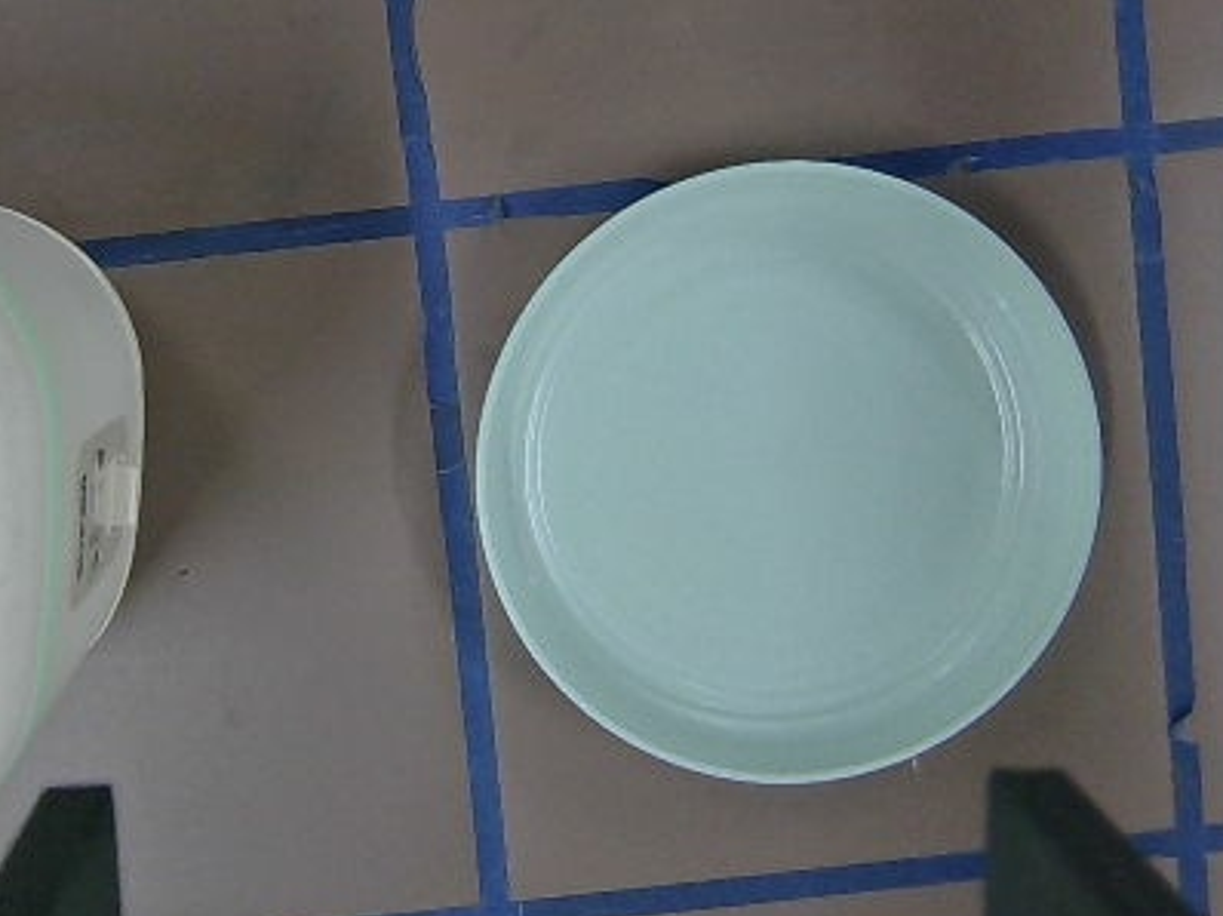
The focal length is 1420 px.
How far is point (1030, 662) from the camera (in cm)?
46.8
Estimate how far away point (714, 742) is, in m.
0.47
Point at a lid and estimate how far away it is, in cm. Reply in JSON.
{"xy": [788, 438], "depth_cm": 47.5}
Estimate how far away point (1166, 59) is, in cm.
47.8
